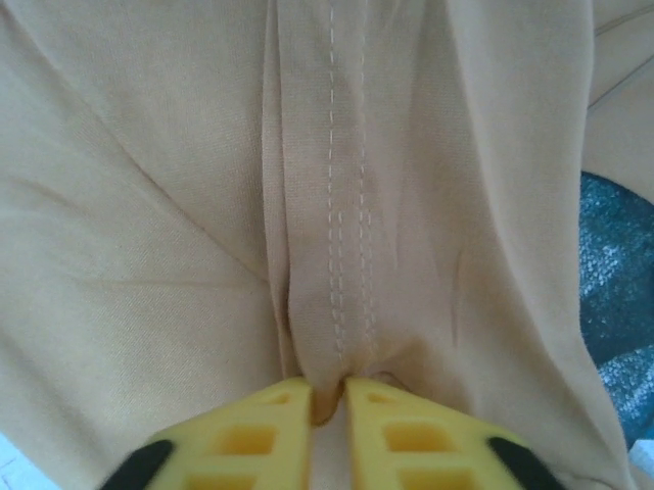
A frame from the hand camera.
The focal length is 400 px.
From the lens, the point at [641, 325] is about 10cm away.
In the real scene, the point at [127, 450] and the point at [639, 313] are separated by 14cm, point to point.
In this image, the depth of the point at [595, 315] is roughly 10cm.
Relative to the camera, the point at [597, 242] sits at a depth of 10cm.
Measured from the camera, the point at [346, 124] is 9cm away.
